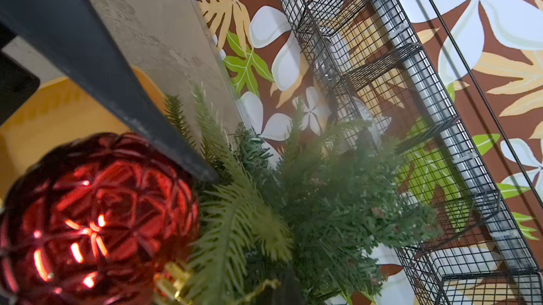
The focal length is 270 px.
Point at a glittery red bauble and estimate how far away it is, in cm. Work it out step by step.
Position in the image: (98, 217)
Edges: (18, 179), (152, 279)
Size in the image = sqrt((152 - 18)^2 + (279 - 179)^2) = 167 px
True size ≈ 4.2 cm
Depth = focal length * true size / size in the image = 270 * 4.2 / 167 = 6.8 cm
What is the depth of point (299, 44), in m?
0.585
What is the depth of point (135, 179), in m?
0.075
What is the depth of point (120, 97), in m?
0.073
